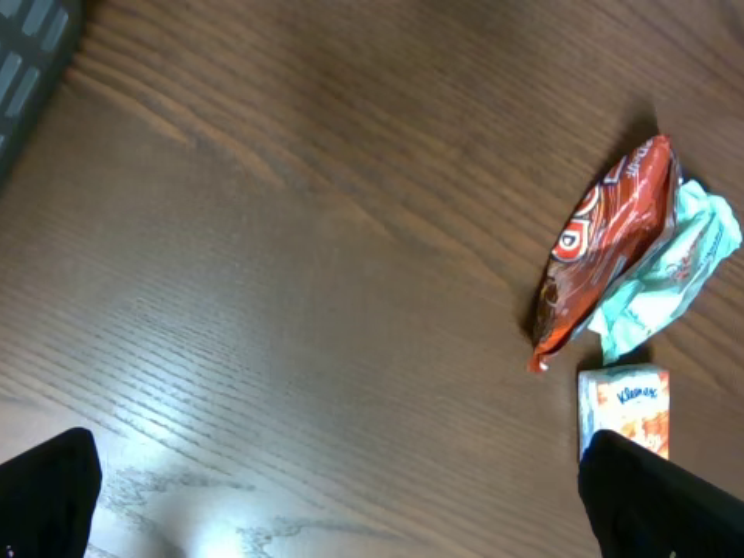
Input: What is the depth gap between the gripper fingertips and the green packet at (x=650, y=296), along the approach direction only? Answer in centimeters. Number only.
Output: 19.6
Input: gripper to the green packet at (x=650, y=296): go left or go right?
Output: right
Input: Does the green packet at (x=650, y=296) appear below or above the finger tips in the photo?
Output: above
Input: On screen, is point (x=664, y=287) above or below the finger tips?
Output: above
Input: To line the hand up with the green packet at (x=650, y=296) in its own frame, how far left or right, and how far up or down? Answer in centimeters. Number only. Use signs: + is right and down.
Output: [18.8, 7.0]
